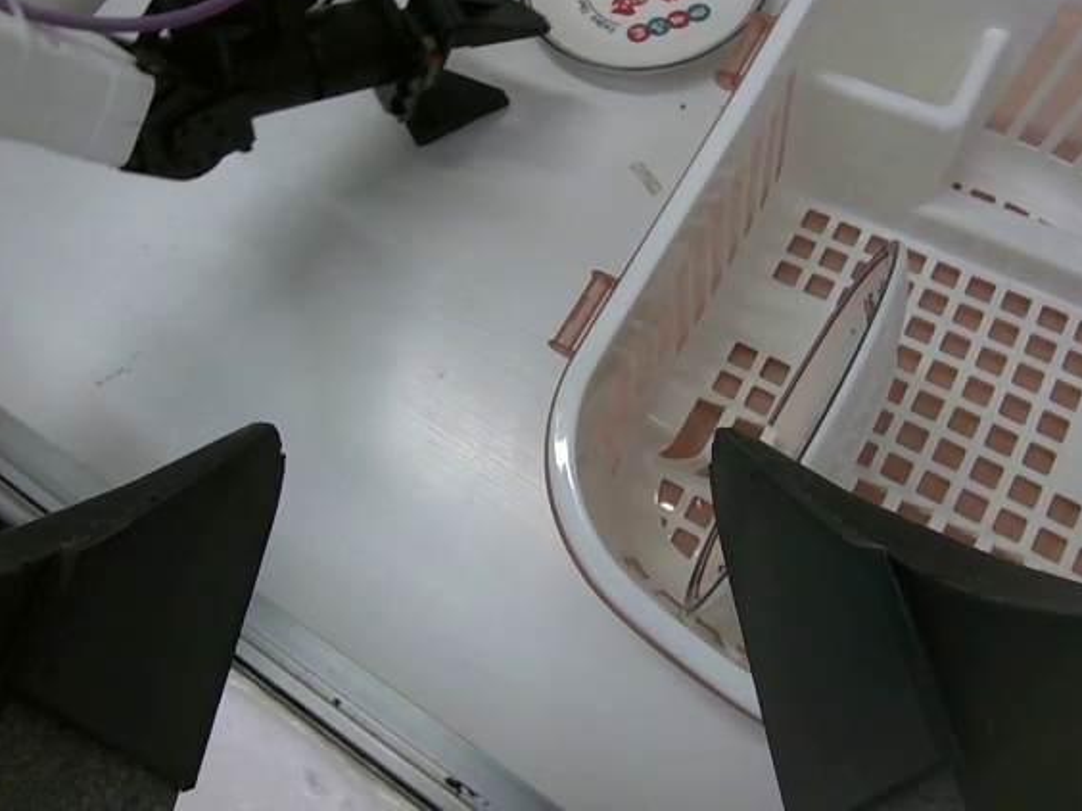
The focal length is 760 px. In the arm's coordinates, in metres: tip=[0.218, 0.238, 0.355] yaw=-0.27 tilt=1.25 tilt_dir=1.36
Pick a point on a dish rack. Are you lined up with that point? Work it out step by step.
Dish rack: at (923, 102)
Spot straight below the gripper: (585, 545)
Offset right in the picture ≈ 0.196 m
Offset up in the picture ≈ 0.255 m
Picture right, in the arm's axes = (cos(yaw), sin(yaw)) = (cos(-0.27), sin(-0.27)) = (0.964, -0.267)
Picture up, in the arm's axes = (-sin(yaw), cos(yaw)) = (0.267, 0.964)
Move = offset right × picture right + offset up × picture up = 0.196 × (0.964, -0.267) + 0.255 × (0.267, 0.964) = (0.257, 0.193) m
Target = tip + move = (0.218, 0.238) + (0.257, 0.193) = (0.475, 0.431) m
Distance to move = √(0.257² + 0.193²) = 0.321 m
Lined up (within 0.02 m)? 0.321 ≥ 0.02, so no
